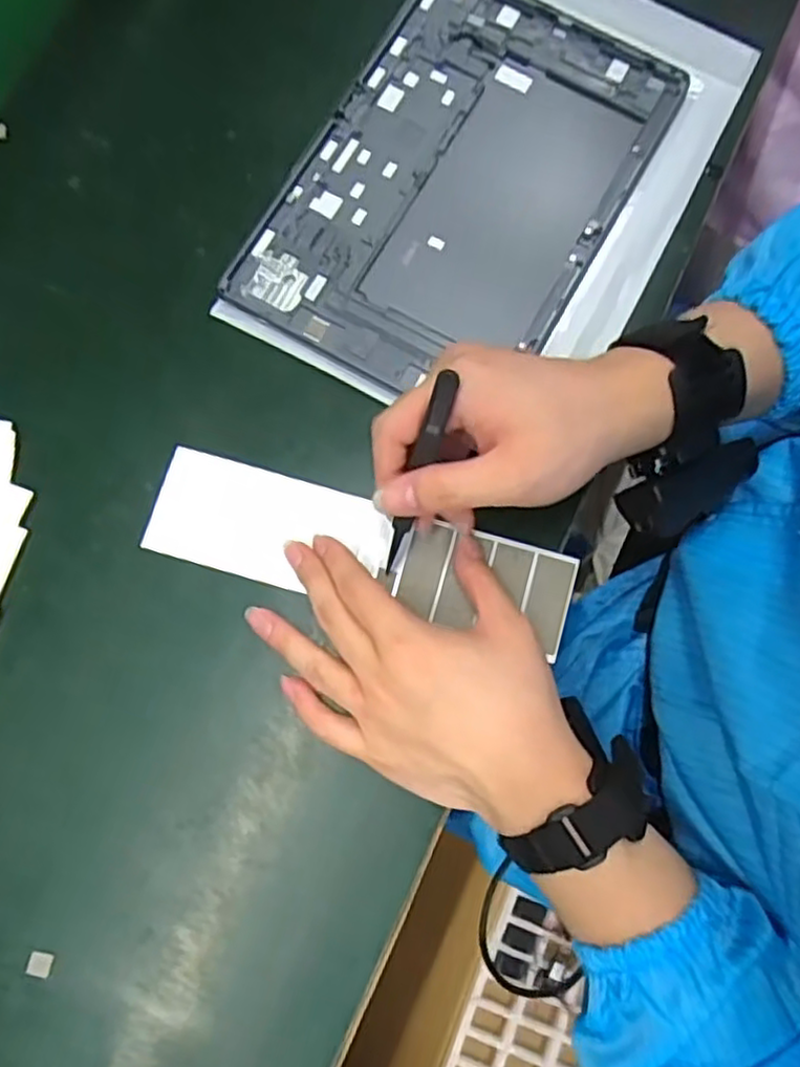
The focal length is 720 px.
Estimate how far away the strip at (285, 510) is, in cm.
37.1
